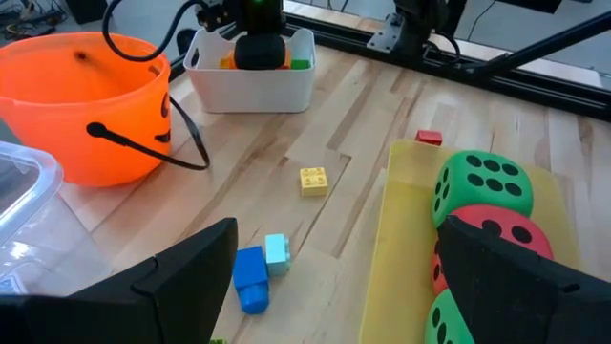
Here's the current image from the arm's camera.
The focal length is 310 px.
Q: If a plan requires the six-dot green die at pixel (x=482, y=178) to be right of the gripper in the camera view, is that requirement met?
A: yes
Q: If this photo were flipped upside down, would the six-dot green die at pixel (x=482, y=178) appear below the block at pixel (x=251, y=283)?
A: yes
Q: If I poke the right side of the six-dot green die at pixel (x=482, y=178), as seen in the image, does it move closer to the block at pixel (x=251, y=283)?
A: yes
